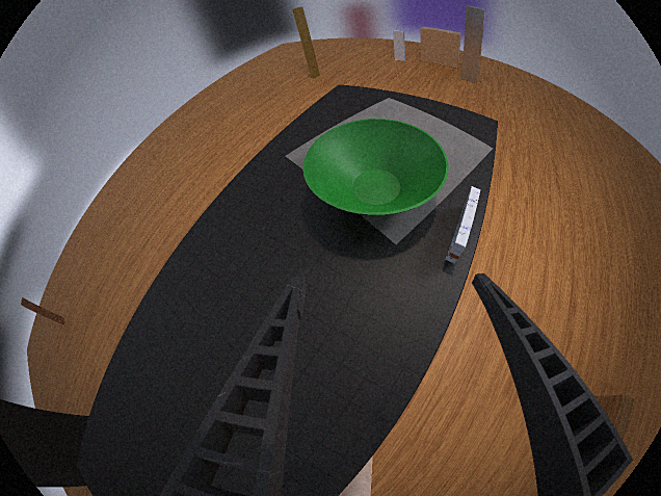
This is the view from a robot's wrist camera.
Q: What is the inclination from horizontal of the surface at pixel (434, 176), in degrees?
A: 50
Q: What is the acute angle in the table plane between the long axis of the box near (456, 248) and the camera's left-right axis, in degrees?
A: 58
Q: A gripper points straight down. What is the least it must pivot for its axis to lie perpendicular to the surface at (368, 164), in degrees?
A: 39
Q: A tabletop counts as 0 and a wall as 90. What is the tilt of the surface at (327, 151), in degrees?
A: 49
